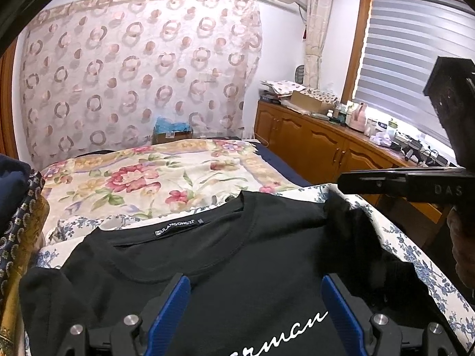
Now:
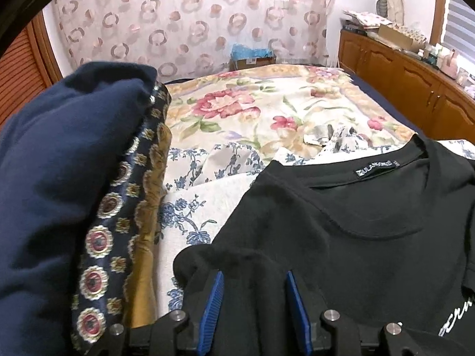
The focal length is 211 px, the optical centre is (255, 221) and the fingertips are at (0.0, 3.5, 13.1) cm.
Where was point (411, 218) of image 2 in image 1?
[185, 266]
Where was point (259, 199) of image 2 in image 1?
[79, 252]
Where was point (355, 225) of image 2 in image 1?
[135, 272]
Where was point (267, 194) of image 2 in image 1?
[84, 250]
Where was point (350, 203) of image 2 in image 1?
[139, 257]
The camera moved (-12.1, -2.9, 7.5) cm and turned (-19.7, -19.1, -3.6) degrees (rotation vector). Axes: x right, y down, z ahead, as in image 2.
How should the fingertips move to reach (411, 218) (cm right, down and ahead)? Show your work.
In image 1: (185, 266)
Lens distortion: too large to triangulate
Depth ≈ 13.7 cm
Right of the camera ≈ 12.7 cm
Down from the camera ≈ -0.2 cm
Offset = (right, down, depth) − fingertips = (12.7, -0.2, 13.7) − (0.0, 3.5, 13.1) = (12.7, -3.7, 0.6) cm
Between the fingers? no
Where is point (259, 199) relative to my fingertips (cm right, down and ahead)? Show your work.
In image 1: (79, 252)
Lens distortion: too large to triangulate
Depth ≈ 14.4 cm
Right of the camera = (x − centre x) × depth ÷ focal length = (259 − 255) × 14.4 ÷ 211 = 0.3 cm
Down from the camera = (y − centre y) × depth ÷ focal length = (199 − 221) × 14.4 ÷ 211 = -1.5 cm
Offset = (right, down, depth) − fingertips = (0.3, -1.5, 14.4) − (0.0, 3.5, 13.1) = (0.3, -5.0, 1.3) cm
Between the fingers? no
